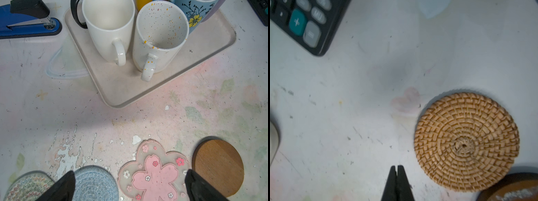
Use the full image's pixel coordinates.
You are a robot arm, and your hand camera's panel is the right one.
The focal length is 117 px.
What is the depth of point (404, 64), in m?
0.134
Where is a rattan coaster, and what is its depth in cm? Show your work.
Position in the image: (465, 141)
Endpoints: (421, 117), (510, 167)
Span in pixels = sqrt((510 - 421)^2 + (167 - 117)^2) = 102 px
Real span ≈ 10.9 cm
Distance from the camera = focal length * real span / span in pixels = 117 * 10.9 / 102 = 12.5 cm
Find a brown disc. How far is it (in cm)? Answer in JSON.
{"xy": [521, 190], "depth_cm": 12.1}
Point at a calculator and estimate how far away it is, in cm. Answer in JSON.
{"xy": [299, 20], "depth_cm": 13.0}
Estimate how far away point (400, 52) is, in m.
0.133
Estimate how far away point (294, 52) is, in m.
0.154
